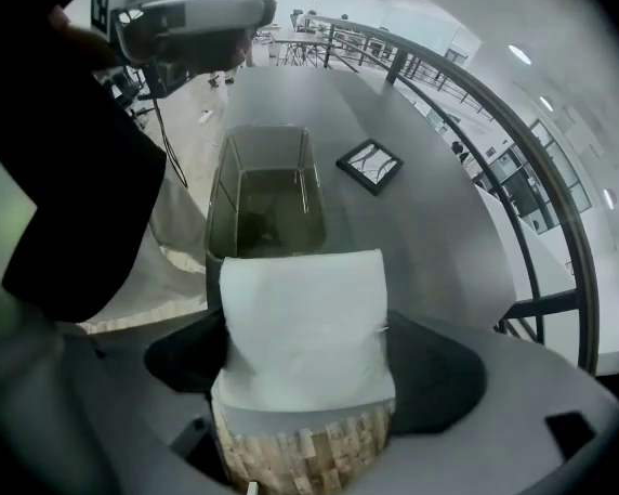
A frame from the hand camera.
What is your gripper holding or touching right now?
A soft-looking white item is between my gripper's fingers.
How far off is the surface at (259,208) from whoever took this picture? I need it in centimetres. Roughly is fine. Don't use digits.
Twenty-nine centimetres.
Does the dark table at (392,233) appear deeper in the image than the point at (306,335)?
Yes.
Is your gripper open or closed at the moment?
My gripper is partly open, with its two fingers apart.
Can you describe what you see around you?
I see a grey table with a clear, open-topped container and a dark-framed square item on it, and a soft-looking white item between my black fingers. Someone's dark-sleeved arm is on the left, and a dark railing runs along the right. Behind the table is a bright indoor space with more furniture and ceiling lights.
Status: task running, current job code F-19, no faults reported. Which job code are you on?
I'm on job code F-19.
